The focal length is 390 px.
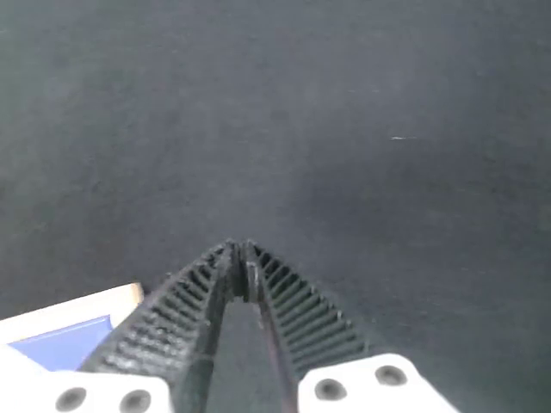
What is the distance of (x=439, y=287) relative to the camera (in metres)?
0.155

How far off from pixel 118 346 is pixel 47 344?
110 millimetres

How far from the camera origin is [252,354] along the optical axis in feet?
0.532

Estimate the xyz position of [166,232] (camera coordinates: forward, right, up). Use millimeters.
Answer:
(168, -45, -14)

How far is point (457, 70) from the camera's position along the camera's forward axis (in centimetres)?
15.5

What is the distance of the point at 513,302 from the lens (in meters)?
0.152

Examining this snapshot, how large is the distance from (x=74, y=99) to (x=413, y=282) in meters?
0.163

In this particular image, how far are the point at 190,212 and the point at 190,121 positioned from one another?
0.127 feet

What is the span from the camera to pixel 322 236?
0.524 ft

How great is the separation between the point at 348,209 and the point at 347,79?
5.3cm

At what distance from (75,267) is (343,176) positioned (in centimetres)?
12.3

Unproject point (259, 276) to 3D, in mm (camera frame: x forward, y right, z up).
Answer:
(111, -3, -22)

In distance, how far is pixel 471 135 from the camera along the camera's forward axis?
0.506ft

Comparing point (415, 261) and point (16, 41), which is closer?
point (415, 261)

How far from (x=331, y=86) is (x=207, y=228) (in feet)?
0.258

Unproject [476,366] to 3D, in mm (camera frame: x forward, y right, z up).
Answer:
(153, 80, -64)

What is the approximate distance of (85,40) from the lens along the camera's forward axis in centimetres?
17.3

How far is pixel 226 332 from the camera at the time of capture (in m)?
0.164

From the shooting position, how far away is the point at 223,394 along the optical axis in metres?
0.164
